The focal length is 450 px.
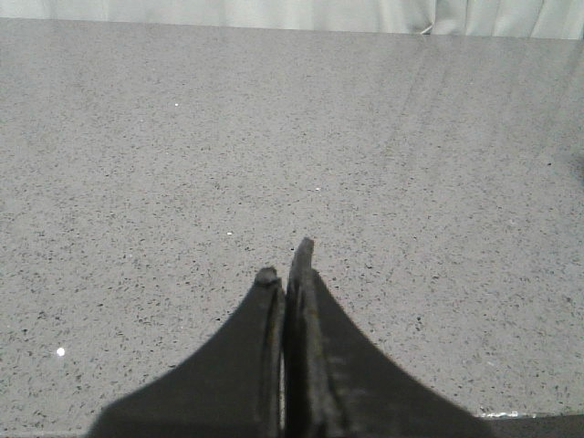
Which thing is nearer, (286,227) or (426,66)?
(286,227)

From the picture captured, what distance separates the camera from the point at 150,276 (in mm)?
309

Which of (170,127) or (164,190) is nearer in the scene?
(164,190)

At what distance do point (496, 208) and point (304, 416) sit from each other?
36.3cm

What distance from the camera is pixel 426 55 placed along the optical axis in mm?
684

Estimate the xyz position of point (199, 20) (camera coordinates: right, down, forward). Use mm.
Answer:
(-151, -289, 729)

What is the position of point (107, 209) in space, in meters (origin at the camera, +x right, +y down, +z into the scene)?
(-0.149, 0.009, 0.361)

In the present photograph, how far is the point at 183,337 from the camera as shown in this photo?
272 millimetres

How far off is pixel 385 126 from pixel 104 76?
35.0 cm

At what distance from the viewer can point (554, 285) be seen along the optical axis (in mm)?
325

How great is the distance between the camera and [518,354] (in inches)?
10.90

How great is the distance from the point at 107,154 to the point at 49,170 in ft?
0.163

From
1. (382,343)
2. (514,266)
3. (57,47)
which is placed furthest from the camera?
(57,47)

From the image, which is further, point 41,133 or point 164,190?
point 41,133

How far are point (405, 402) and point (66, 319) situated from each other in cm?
26.8

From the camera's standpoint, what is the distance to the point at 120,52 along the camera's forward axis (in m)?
0.624

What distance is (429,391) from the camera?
68mm

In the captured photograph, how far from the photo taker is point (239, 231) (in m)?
0.349

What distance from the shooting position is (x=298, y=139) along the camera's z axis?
466mm

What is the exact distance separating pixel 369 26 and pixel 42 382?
2.265ft

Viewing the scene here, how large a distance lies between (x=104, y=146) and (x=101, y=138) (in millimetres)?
17

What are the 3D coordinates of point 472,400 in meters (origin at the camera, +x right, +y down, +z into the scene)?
(0.100, 0.113, 0.252)

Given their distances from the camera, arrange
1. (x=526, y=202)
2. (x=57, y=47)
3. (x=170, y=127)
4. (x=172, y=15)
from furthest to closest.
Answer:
(x=172, y=15)
(x=57, y=47)
(x=170, y=127)
(x=526, y=202)
